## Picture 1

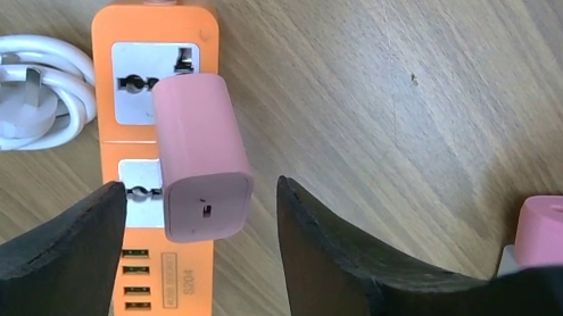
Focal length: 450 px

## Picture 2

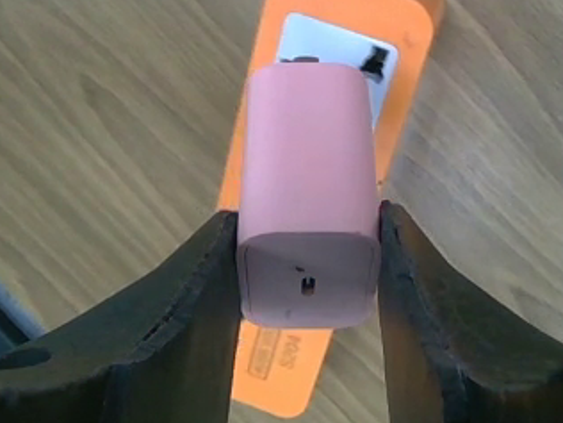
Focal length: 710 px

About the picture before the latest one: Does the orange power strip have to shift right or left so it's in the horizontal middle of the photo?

right

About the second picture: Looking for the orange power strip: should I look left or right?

right

